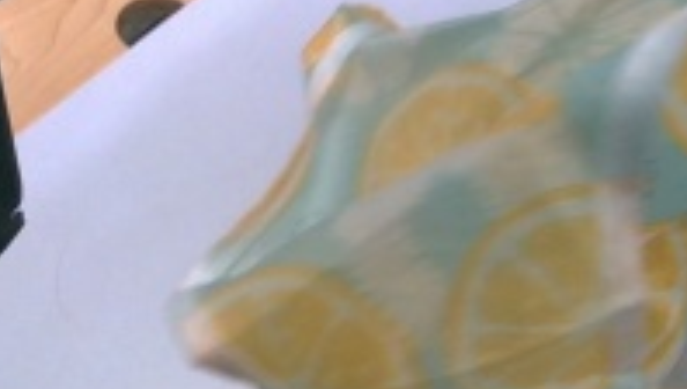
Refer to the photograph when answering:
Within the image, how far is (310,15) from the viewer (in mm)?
462

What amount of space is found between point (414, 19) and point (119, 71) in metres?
0.18

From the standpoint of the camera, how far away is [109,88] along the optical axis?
410 mm

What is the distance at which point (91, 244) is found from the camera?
1.180ft

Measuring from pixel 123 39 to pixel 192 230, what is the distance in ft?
0.51

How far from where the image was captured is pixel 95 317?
0.34 m

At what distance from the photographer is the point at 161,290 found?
1.164ft

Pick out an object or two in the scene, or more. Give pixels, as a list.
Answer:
- cloth [570,234]

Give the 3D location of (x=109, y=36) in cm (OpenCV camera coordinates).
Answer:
(-14.5, -9.8, 45.7)

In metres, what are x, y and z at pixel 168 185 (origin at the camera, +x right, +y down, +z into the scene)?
(-0.089, -0.005, 0.382)

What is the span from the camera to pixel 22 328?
1.098ft

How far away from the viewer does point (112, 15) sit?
46.7cm

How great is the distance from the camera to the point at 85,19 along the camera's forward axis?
1.515 feet
